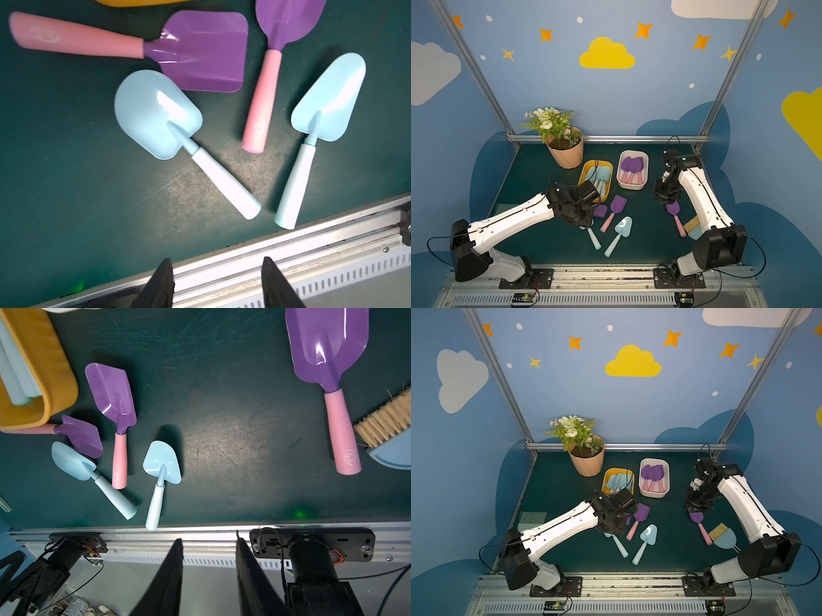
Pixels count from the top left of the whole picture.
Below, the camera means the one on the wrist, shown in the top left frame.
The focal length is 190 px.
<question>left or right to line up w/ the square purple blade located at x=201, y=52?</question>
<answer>left</answer>
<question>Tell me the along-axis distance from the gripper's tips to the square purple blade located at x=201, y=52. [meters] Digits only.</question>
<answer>0.154</answer>
